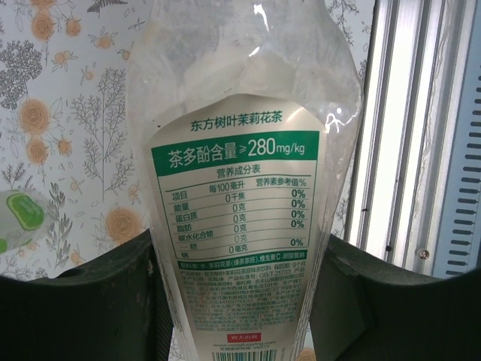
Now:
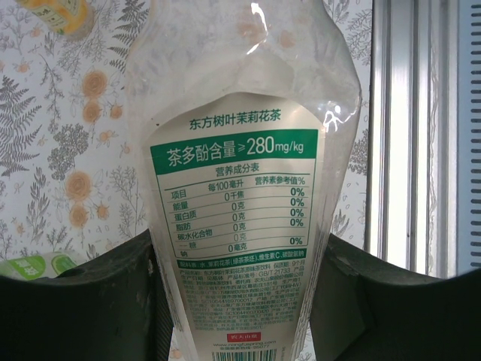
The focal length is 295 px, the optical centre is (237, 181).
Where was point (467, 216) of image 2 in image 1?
[459, 162]
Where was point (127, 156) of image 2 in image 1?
[89, 83]
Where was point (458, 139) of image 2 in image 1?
[465, 76]
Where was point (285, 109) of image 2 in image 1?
moved
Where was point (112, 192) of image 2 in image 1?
[74, 124]
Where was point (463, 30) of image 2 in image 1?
out of view
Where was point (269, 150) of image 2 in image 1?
moved
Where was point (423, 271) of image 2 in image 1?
[407, 217]
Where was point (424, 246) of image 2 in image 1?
[411, 191]
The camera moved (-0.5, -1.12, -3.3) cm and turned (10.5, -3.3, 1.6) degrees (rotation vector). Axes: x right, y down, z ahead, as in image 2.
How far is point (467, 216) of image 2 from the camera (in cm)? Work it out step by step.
In image 1: (459, 162)
Lens distortion: small
Corrected for the turn = (459, 162) rotated by (-10.5, 3.3, -1.6) degrees = (488, 210)
Disparity in x = 488 - 467 = 21 px
Pixels from centre = 488 - 237 = 251 px
Depth = (focal length * move right - pixels from centre * move ahead) / disparity = (295 * (-0.5) - 251 * (-3.3)) / 21 = (-147.5 - (-828.3)) / 21 = 680.8 / 21 = 32.4 cm
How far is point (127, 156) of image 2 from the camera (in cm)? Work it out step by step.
In image 1: (89, 83)
Lens distortion: small
Corrected for the turn = (89, 83) rotated by (-10.5, 3.3, -1.6) degrees = (113, 146)
Disparity in x = 113 - 127 = -14 px
Pixels from centre = 113 - 237 = -124 px
Depth = (focal length * move right - pixels from centre * move ahead) / disparity = (295 * (-0.5) - (-124) * (-3.3)) / (-14) = (-147.5 - 409.2) / (-14) = -556.7 / (-14) = 39.8 cm
